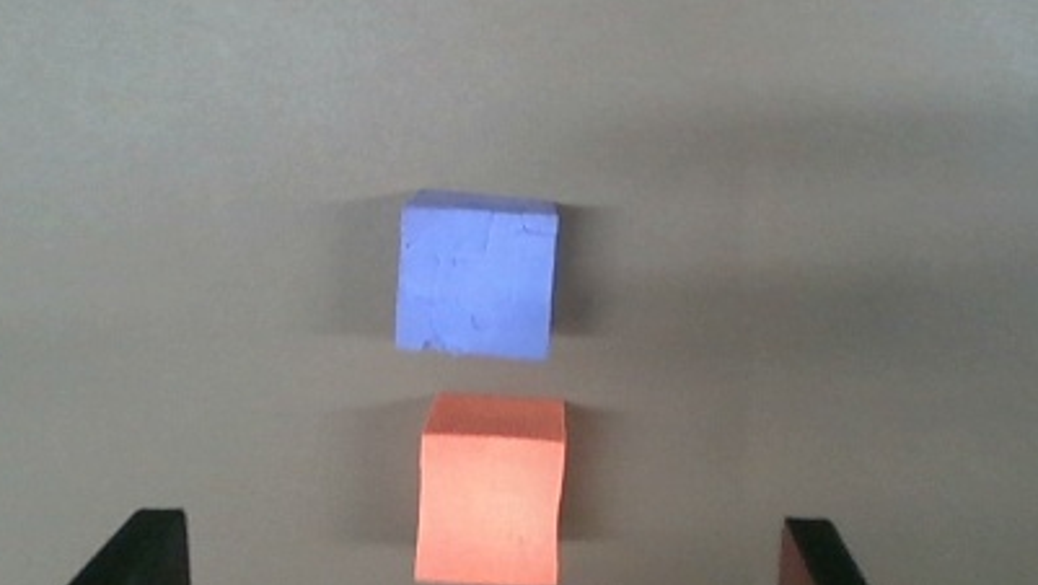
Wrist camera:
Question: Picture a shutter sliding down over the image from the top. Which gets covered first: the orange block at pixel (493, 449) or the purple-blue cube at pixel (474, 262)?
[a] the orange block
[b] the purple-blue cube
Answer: b

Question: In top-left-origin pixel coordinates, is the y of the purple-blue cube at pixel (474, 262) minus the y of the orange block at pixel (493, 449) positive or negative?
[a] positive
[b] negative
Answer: b

